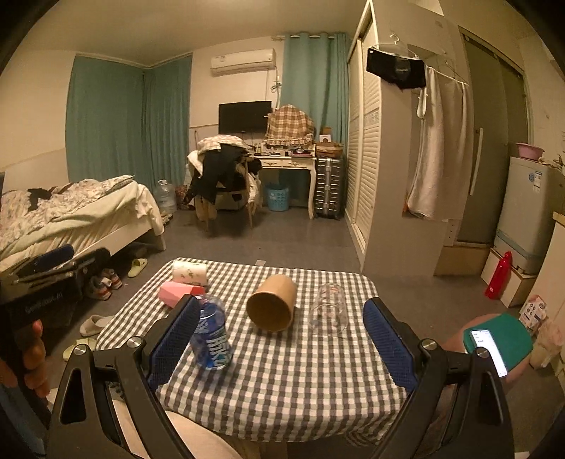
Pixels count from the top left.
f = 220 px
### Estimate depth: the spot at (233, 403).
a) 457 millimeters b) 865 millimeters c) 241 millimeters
c

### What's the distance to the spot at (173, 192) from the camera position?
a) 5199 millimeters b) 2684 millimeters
b

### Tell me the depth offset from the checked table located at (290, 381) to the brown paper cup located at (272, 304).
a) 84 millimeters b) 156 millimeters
b

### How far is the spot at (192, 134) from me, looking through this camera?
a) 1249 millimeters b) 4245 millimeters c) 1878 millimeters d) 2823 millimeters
d

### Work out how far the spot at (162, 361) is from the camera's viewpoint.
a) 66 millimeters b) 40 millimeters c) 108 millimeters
a

